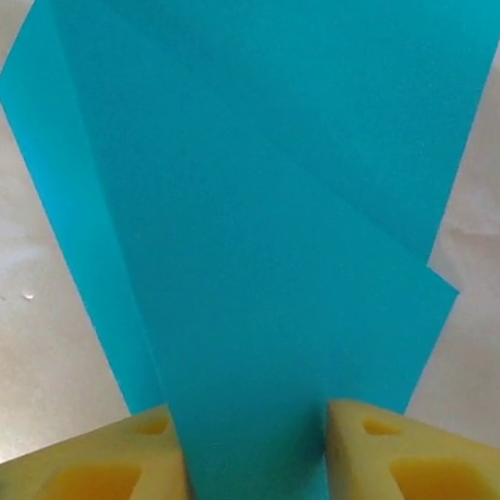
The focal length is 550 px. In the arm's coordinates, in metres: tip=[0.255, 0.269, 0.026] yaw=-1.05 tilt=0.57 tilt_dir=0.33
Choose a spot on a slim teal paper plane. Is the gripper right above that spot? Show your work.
Slim teal paper plane: at (244, 75)
Where the gripper would land: (268, 427)
Offset right in the picture: about -0.002 m
Offset up in the picture: about 0.066 m
Picture right, in the arm's axes = (cos(yaw), sin(yaw)) = (cos(-1.05), sin(-1.05)) = (0.498, -0.867)
Picture up, in the arm's axes = (-sin(yaw), cos(yaw)) = (0.867, 0.498)
Move = offset right * picture right + offset up * picture up = -0.002 * (0.498, -0.867) + 0.066 * (0.867, 0.498) = (0.056, 0.035) m
New position = tip + move = (0.255, 0.269) + (0.056, 0.035) = (0.311, 0.304) m
Distance to move = sqrt(0.056^2 + 0.035^2) = 0.066 m
Lined up (within 0.02 m)? 0.066 >= 0.02, so no
